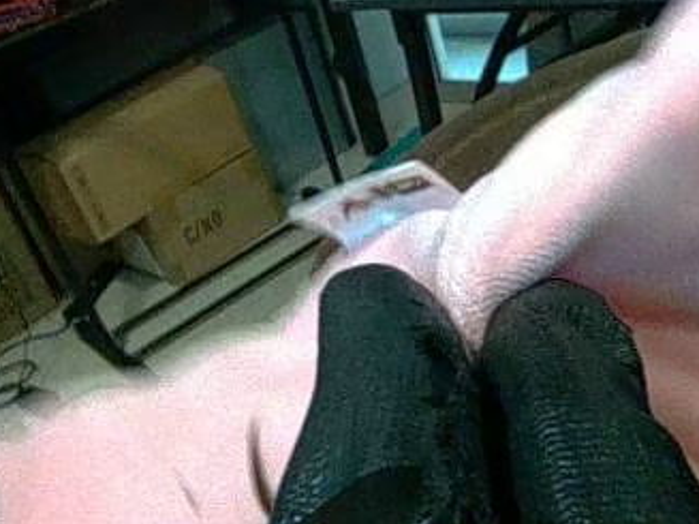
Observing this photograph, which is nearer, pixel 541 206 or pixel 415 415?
pixel 415 415

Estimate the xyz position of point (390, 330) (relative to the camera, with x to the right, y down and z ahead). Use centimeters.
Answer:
(0.4, 0.6, 7.9)

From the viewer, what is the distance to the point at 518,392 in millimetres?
74

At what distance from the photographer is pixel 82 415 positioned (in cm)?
16.0

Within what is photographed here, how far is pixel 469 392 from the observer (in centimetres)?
7.4

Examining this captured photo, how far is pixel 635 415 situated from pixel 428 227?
40mm

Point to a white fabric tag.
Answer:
[379,202]

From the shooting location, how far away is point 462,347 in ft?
0.273

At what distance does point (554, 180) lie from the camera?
0.092 m

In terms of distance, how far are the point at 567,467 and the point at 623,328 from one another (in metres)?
0.024

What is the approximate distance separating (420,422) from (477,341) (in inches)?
0.94

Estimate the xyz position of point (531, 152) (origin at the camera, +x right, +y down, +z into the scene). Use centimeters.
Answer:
(2.1, -1.2, 9.9)

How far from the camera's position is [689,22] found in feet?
0.298

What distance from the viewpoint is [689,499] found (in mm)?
62

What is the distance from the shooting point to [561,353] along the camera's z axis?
0.076 metres

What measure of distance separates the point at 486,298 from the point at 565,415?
0.025 metres
